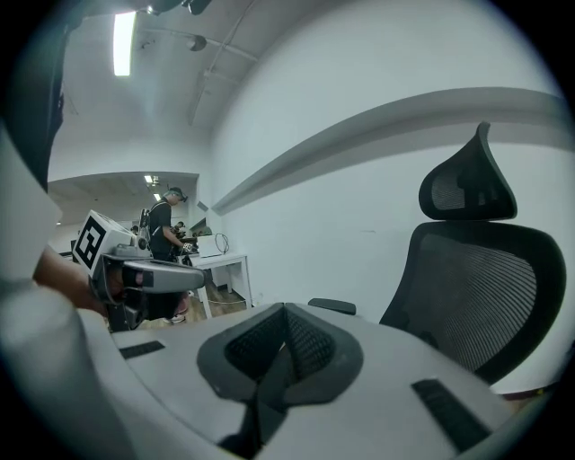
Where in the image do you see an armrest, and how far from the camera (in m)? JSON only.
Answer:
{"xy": [333, 305], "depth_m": 0.598}

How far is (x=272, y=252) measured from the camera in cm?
112.9

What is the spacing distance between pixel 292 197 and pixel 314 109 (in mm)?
544

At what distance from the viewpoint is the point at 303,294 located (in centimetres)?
91.1

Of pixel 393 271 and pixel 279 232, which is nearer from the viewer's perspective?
pixel 393 271

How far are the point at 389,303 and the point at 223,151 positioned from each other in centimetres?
213.7

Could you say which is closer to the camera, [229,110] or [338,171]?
[338,171]

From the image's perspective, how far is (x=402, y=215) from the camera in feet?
1.540

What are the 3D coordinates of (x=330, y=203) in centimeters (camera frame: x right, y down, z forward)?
(23.0, -15.5, 71.5)

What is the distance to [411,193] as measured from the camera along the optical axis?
430 millimetres

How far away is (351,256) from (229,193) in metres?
1.358

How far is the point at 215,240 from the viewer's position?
1467mm

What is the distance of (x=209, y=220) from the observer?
2032 mm

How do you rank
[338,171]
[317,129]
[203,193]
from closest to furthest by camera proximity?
[317,129]
[338,171]
[203,193]

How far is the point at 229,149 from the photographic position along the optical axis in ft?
4.381

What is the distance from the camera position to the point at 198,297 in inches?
69.08

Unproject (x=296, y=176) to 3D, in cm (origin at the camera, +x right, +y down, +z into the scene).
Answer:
(5.9, -37.0, 87.0)

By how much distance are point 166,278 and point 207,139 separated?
2869 millimetres
